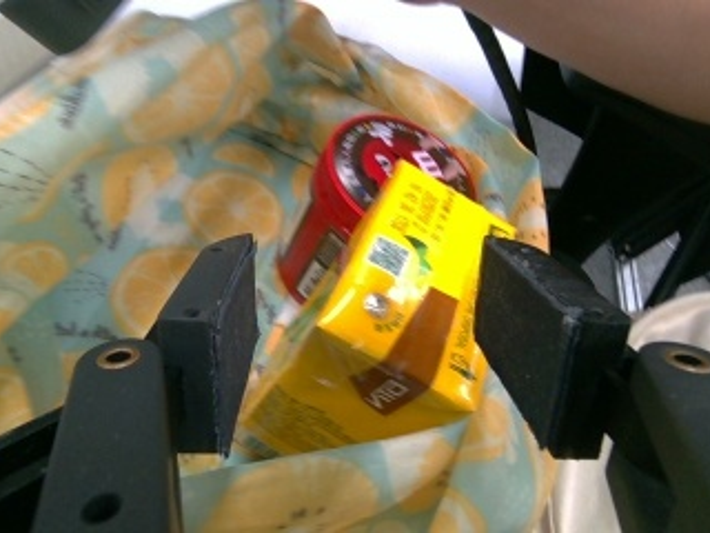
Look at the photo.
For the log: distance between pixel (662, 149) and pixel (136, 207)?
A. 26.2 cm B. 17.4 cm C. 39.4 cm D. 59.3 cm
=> C. 39.4 cm
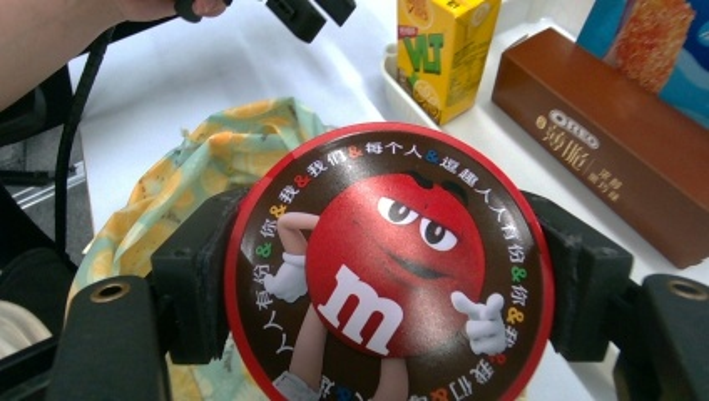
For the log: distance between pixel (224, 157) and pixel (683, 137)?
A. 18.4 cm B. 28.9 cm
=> B. 28.9 cm
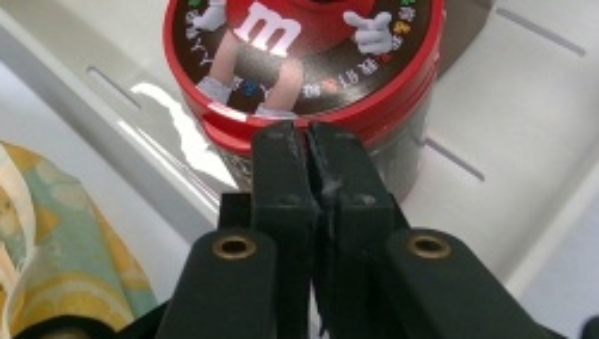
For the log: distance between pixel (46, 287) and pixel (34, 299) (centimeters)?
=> 0.4 cm.
